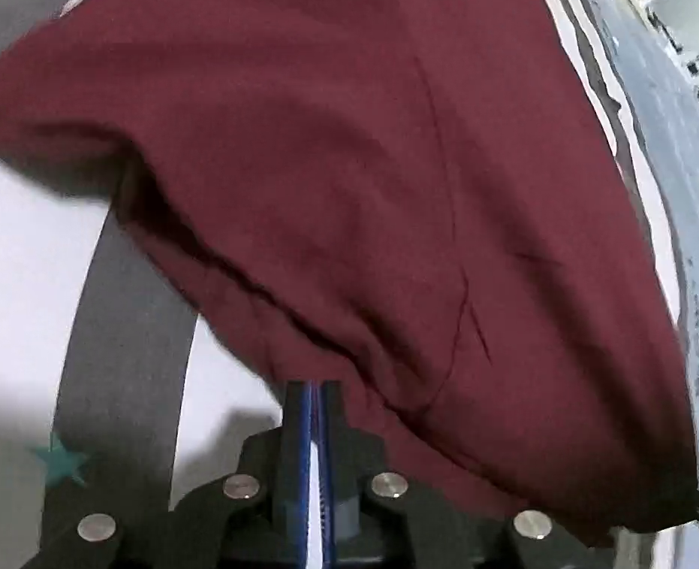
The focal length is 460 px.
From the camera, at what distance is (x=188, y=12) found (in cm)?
16.5

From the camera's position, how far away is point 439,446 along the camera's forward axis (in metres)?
0.18

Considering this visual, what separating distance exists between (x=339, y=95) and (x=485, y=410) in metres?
0.15

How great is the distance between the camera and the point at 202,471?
0.14 metres

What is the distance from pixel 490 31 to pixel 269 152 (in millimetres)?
241

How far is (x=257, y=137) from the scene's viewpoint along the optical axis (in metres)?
0.16

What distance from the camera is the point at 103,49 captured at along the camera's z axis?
13.8 centimetres

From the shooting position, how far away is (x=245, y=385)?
0.500 feet

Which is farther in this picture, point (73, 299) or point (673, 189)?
point (673, 189)

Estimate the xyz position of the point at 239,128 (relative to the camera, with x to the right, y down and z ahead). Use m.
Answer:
(-0.039, -0.057, 0.158)

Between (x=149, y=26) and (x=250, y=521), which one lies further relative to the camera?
(x=149, y=26)

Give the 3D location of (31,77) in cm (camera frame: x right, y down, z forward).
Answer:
(-11.2, -7.4, 12.3)

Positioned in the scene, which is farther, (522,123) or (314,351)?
(522,123)

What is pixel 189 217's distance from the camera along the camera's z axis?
0.14m

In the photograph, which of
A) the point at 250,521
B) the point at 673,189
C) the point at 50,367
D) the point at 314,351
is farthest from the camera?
the point at 673,189

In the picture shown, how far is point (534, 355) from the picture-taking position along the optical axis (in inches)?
8.36

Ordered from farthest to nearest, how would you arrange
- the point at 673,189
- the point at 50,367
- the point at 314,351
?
the point at 673,189 > the point at 314,351 > the point at 50,367

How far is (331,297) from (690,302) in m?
0.51

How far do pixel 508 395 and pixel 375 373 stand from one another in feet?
0.23

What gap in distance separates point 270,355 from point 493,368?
0.10 m

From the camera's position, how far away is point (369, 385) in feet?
0.55

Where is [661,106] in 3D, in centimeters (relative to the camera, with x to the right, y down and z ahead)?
(59.6, -32.7, 67.7)

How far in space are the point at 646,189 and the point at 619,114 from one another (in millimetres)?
102
